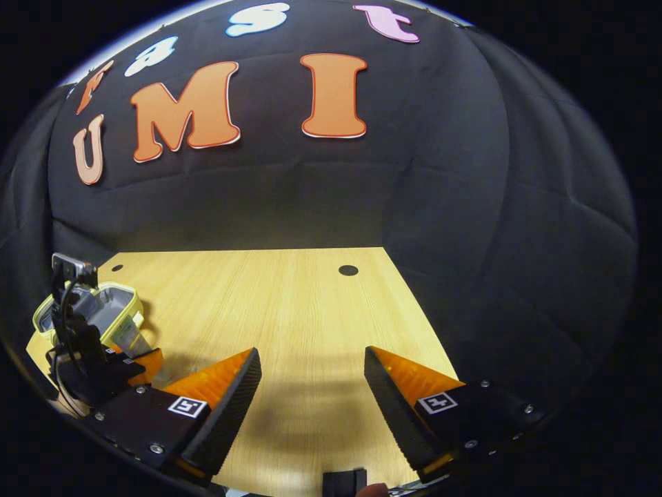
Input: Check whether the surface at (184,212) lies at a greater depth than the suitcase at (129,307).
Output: Yep.
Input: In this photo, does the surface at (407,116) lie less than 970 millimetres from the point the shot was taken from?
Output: Yep.
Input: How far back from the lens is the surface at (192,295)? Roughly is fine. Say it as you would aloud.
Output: Four hundred sixty-four millimetres.
